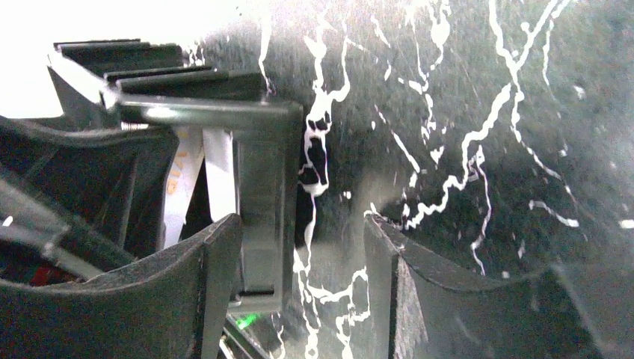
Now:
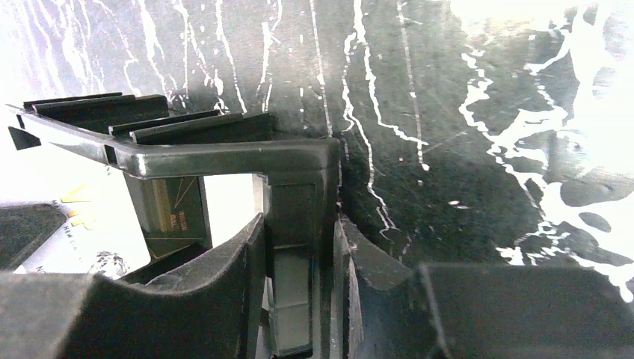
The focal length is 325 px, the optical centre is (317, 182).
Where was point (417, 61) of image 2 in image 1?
out of view
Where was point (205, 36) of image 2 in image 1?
out of view
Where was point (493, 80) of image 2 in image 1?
out of view
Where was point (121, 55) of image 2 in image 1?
out of view
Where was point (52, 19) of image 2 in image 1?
out of view
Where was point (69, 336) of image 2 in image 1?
on the gripper
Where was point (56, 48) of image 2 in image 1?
out of view
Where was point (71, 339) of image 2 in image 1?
on the gripper
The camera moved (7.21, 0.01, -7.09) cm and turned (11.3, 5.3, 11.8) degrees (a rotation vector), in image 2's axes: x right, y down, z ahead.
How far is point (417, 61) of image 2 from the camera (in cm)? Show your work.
In image 1: out of view, so can't triangulate
Depth ≈ 11.8 cm
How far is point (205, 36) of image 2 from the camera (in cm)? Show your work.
In image 1: out of view, so can't triangulate
Depth ≈ 17.7 cm
